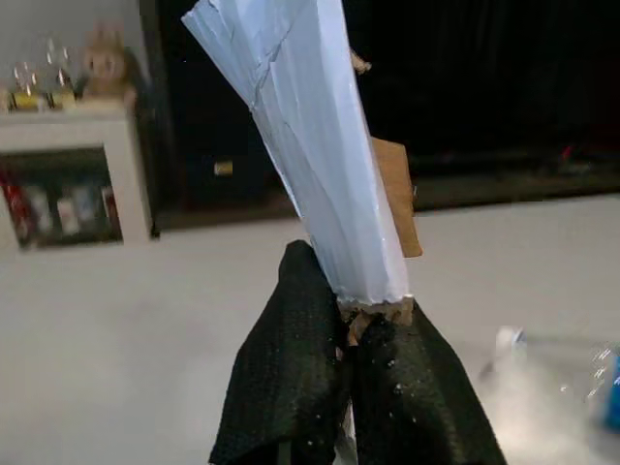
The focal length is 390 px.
Q1. how far away is the white wrapper seen at <310, 145> from the camera in this shot
A1. 6.9 centimetres.

Q2. the camera and the spot at <187, 139> less than 200 centimetres apart?
A2. Yep.

Q3. how far is it the white wrapper seen at <310, 145> to the spot at <280, 18>
A3. 2.5 centimetres.

Q4. How far from the camera would you say the spot at <400, 281> is?
A4. 6.4 centimetres.

Q5. I'd like to know the distance between the spot at <316, 137> and the spot at <400, 281>.
A5. 2.8 centimetres.

Q6. How much more distant than the spot at <280, 18> is the spot at <508, 379>?
A6. 18.7 centimetres.

Q7. Depth difference? the spot at <597, 409> vs. the spot at <324, 38>.
A7. 17.1 centimetres.

